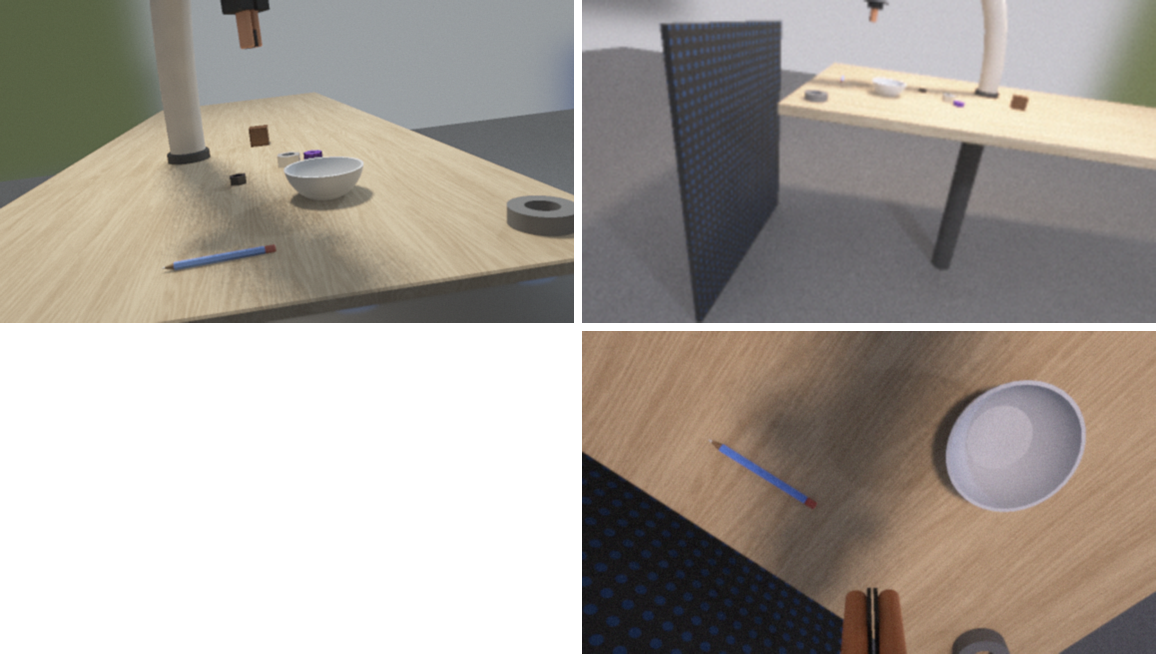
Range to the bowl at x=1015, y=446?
roughly 31.0 centimeters
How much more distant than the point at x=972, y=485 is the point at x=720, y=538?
roughly 5.3 centimeters
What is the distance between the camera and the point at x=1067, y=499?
roughly 33.6 centimeters
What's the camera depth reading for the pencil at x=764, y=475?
roughly 32.0 centimeters
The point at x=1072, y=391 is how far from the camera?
roughly 29.4 centimeters
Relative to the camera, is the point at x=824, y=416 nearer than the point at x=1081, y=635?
yes
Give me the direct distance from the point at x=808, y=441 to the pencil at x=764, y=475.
roughly 5.1 centimeters
